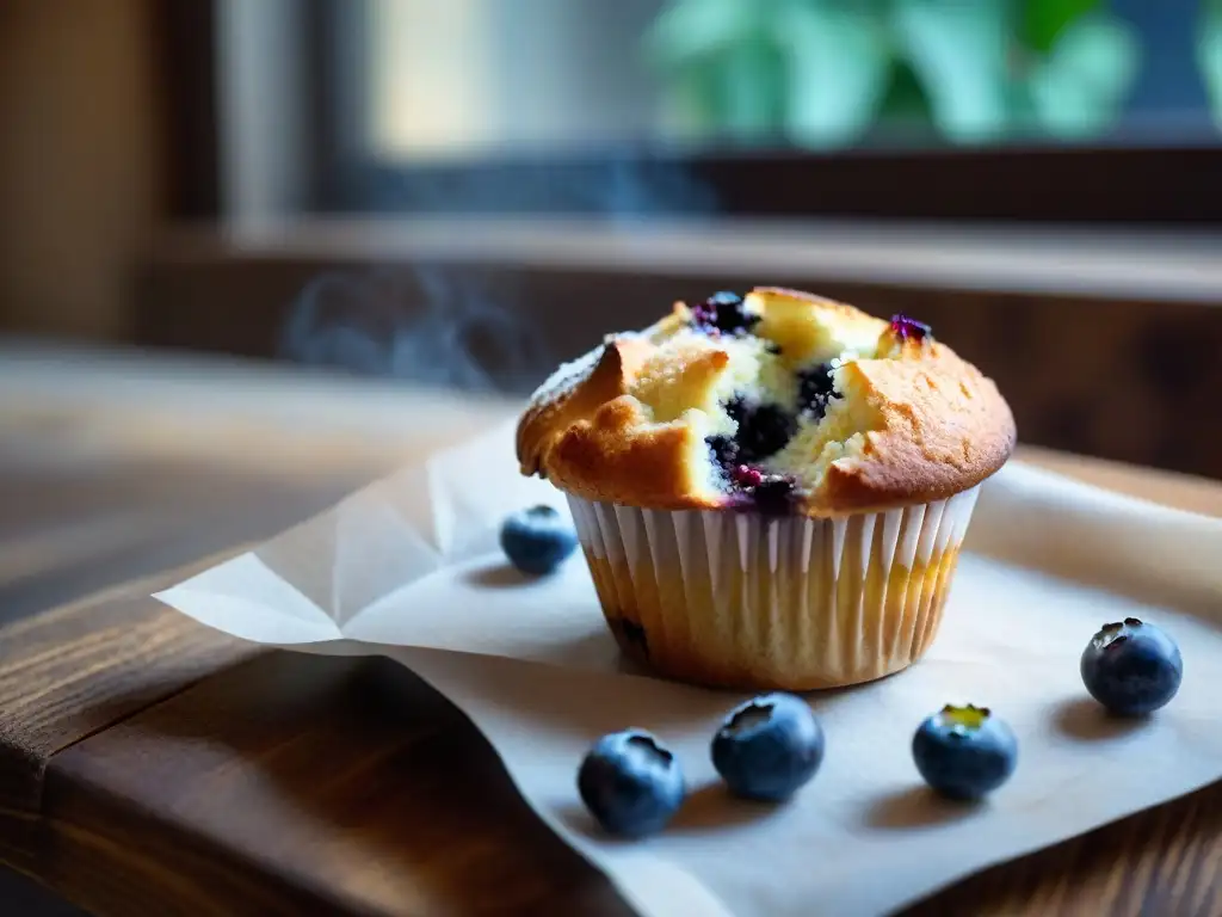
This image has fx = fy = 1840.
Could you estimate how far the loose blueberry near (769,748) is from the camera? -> 24.1 centimeters
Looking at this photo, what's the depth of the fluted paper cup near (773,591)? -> 27.8 centimeters
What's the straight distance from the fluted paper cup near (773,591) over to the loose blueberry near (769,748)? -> 4.2 centimeters
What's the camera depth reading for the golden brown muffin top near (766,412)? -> 28.7 centimeters
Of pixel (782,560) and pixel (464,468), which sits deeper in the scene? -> pixel (464,468)
